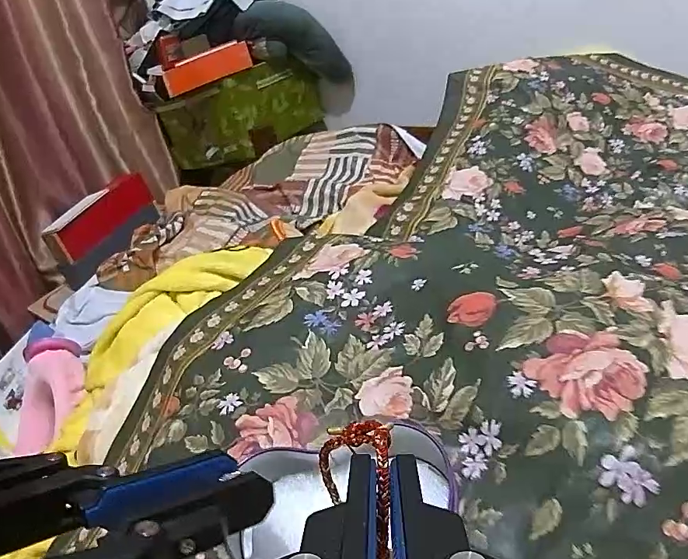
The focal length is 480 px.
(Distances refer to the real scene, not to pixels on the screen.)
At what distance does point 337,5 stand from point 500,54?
59.3cm

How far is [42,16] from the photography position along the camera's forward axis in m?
1.311

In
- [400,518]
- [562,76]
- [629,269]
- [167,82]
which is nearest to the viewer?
[400,518]

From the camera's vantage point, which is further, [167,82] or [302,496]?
[167,82]

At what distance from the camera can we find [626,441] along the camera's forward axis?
17.3cm

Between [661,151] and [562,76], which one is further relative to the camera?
[562,76]

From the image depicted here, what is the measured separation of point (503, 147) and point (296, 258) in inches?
12.06

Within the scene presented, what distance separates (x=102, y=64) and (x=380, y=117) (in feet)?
3.511

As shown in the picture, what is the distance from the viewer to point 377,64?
1.585 m

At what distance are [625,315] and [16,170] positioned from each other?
1.789 m

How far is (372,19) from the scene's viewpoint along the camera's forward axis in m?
1.476

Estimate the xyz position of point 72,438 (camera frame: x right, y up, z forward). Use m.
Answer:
(-0.268, -0.144, 0.397)

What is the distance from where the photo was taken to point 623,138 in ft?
1.806

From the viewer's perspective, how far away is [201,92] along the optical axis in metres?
1.439

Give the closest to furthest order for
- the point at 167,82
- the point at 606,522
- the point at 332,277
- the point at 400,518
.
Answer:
the point at 400,518 < the point at 606,522 < the point at 332,277 < the point at 167,82

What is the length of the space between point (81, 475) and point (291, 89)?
1.658 meters

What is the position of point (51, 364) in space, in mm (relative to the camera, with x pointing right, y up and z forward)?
(-400, -100, 562)

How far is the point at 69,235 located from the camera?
1008 mm

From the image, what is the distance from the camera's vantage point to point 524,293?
0.257m

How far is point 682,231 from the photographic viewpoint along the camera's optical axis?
0.340 metres

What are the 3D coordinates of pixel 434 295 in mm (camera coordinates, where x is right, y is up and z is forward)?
(55, -10, 292)

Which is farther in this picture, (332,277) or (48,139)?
(48,139)

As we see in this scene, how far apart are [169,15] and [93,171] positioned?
62.9 centimetres
